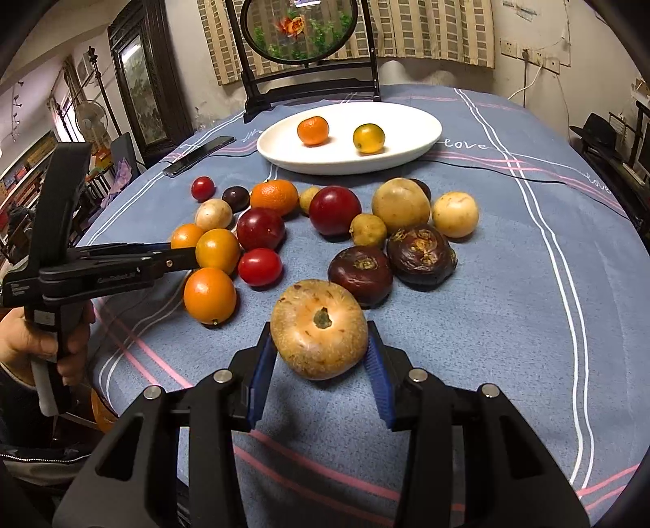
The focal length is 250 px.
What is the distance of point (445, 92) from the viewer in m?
0.48

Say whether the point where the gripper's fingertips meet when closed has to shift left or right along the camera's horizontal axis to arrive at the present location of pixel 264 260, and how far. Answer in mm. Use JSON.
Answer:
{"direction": "left", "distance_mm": 40}

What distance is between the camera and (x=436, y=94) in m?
0.47

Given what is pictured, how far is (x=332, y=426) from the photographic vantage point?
0.331 ft

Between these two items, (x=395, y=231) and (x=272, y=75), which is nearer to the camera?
(x=395, y=231)

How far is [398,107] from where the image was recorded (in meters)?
0.34

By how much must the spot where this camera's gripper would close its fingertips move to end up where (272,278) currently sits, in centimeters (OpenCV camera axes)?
(-3.5, -2.8, 4.1)

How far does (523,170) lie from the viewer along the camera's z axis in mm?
218

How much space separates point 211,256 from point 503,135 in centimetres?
44.8

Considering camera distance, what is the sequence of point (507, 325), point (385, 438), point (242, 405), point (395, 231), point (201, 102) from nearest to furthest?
1. point (242, 405)
2. point (385, 438)
3. point (507, 325)
4. point (395, 231)
5. point (201, 102)

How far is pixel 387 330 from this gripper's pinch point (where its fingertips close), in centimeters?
3.9

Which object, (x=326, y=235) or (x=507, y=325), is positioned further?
(x=326, y=235)

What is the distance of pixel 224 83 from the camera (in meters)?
1.09

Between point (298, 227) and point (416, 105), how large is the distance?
43.2cm

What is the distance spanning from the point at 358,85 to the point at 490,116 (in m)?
0.33

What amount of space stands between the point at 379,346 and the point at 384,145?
282mm

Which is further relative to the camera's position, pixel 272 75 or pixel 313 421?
pixel 272 75

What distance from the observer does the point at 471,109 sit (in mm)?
377

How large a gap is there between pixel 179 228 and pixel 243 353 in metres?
0.17

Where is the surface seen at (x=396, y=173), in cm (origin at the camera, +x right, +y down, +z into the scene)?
(8.1, -9.9, 25.0)

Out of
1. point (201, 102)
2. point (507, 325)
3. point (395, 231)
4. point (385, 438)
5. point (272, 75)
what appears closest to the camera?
point (385, 438)

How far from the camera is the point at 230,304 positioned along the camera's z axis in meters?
0.16

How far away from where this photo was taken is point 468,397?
0.07 meters

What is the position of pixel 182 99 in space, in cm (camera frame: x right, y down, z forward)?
(-95.1, -113.4, 122.9)

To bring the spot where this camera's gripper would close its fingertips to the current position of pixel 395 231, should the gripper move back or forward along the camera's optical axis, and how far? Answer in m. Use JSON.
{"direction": "forward", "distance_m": 0.040}

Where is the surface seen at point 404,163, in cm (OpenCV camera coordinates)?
(8.9, -11.0, 24.3)

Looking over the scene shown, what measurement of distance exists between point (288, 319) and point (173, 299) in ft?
0.47
